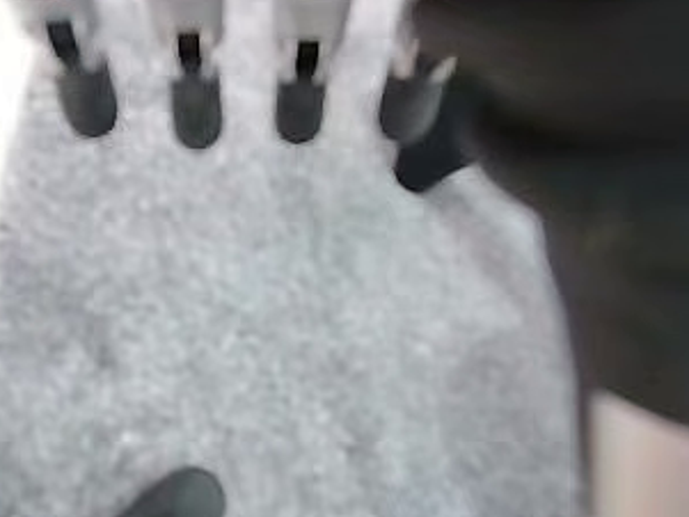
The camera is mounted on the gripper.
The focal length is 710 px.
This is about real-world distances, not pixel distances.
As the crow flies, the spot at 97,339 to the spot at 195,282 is 10.5 cm.
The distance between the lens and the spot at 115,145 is 69.9 cm.
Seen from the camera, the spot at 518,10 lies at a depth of 5.5 cm.
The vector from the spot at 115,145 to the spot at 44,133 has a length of 7.0 cm.
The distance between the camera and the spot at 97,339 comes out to 62.3 cm.
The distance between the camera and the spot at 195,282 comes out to 66.2 cm.
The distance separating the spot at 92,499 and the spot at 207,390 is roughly 13.4 cm.
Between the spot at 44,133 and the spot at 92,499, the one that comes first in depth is the spot at 92,499.
